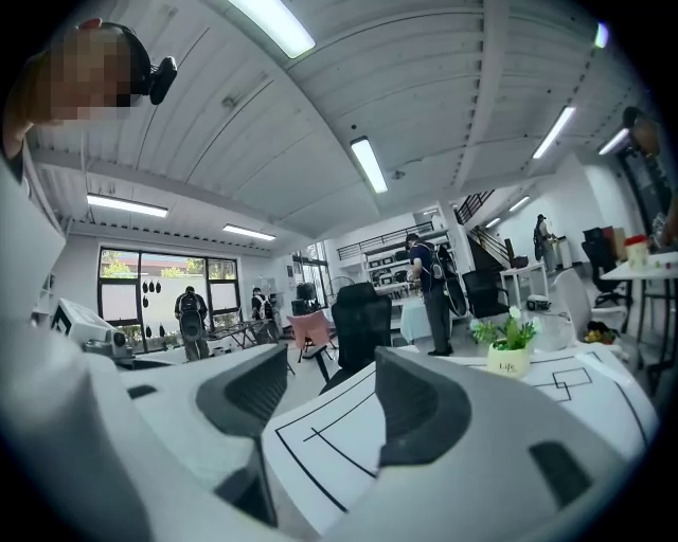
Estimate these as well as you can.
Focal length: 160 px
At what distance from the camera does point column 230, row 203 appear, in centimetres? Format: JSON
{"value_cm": 225.2}
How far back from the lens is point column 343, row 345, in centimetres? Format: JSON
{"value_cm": 124.7}
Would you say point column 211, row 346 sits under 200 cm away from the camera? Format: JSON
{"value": false}
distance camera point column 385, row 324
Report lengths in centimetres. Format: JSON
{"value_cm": 115.6}
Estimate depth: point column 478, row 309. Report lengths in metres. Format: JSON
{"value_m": 1.602}
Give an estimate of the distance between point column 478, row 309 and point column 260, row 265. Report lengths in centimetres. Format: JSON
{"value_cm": 508.1}
